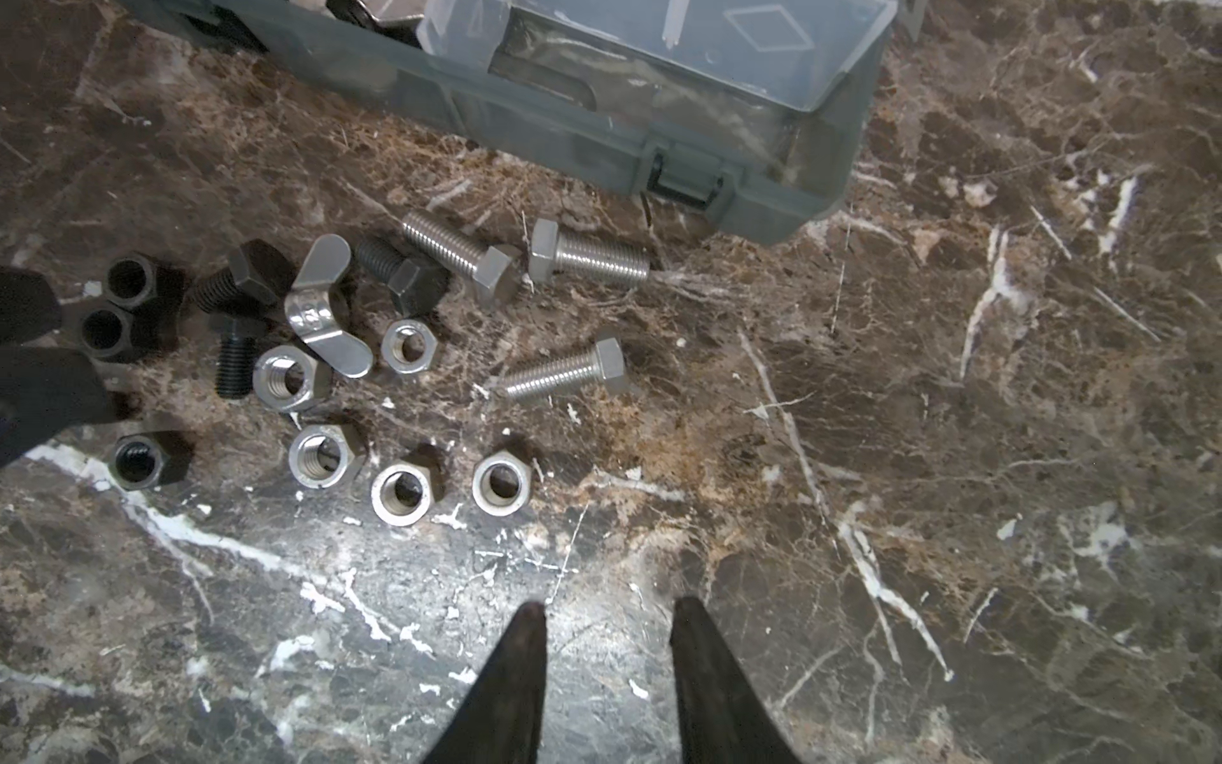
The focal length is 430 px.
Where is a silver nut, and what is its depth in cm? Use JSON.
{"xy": [328, 447], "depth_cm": 18.2}
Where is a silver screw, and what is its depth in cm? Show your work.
Position in the image: (536, 380)
Endpoints: (515, 369), (624, 363)
Span in pixels = sqrt((624 - 515)^2 + (369 - 363)^2) = 109 px
True span ≈ 4.5 cm
Distance = focal length * true span / span in pixels = 430 * 4.5 / 109 = 17.8 cm
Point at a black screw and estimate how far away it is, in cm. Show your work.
Position in the image: (239, 330)
Endpoints: (238, 316), (238, 398)
Span in pixels = 398 - 316 = 82 px
True span ≈ 3.2 cm
Distance = focal length * true span / span in pixels = 430 * 3.2 / 82 = 16.8 cm
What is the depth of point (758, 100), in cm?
19.9
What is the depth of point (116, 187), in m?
0.184
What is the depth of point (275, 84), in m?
0.190
